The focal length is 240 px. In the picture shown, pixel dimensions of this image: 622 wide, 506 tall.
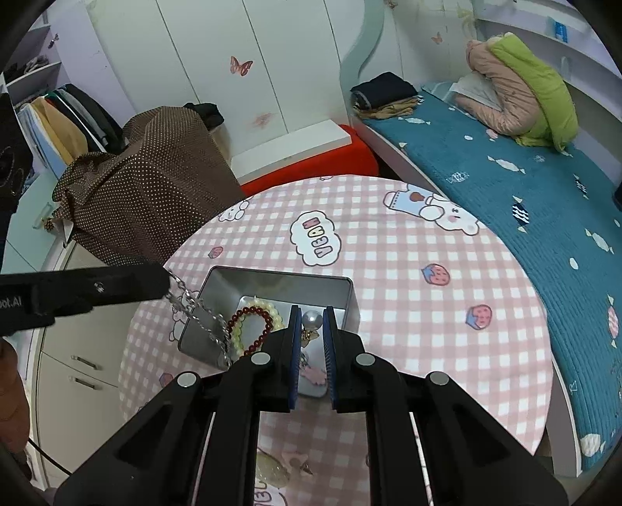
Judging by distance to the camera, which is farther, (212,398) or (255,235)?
(255,235)

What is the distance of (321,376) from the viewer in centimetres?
20.2

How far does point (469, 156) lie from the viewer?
0.730 meters

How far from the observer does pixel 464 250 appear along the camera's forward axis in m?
0.235

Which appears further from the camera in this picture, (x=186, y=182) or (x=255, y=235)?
(x=186, y=182)

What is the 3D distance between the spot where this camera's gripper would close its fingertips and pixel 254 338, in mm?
138

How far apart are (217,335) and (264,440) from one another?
0.396ft

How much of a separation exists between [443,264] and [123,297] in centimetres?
27.6

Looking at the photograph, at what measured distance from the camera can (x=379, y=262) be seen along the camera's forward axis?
0.259m

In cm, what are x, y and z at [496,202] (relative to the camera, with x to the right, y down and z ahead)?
(58.3, -15.8, 57.6)

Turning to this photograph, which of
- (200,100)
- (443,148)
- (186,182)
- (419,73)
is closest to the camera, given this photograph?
(186,182)

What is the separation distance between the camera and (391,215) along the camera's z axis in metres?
0.295

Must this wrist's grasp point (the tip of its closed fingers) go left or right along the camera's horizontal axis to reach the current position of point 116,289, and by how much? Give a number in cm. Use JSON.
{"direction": "left", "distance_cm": 8.7}

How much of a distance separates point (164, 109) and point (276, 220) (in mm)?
822

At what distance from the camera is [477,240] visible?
0.777 ft

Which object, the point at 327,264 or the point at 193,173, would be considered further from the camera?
the point at 193,173

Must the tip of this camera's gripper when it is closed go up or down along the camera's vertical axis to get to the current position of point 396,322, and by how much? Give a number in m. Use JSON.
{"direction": "down", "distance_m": 0.030}

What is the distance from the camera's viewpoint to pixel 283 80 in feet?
3.381

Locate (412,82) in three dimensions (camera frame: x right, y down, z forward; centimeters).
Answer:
(63.4, -106.3, 112.2)

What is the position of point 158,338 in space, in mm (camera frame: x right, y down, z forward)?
(-214, 120, 274)

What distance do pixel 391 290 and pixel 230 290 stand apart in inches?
6.85

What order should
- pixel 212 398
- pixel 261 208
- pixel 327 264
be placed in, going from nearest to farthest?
pixel 212 398 < pixel 327 264 < pixel 261 208

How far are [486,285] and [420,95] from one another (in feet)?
4.753

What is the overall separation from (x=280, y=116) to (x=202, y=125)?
0.529 m

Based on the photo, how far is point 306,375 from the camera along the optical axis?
206 mm

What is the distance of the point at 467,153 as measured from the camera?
29.25 inches

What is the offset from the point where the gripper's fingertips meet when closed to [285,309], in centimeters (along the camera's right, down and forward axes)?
(-2.8, 2.4, 12.5)
